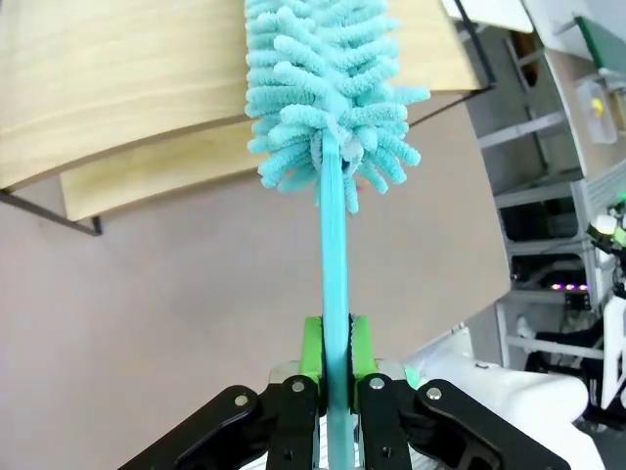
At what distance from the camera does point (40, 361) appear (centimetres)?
It's 40.7 centimetres away.

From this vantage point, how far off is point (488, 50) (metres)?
Roughly 2.349 metres.

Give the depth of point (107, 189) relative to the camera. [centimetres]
32.8 centimetres.

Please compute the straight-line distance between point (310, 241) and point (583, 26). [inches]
Best guess: 62.6 inches.

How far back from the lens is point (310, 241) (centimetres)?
That's 58.8 centimetres.

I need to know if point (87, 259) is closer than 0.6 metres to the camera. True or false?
True.

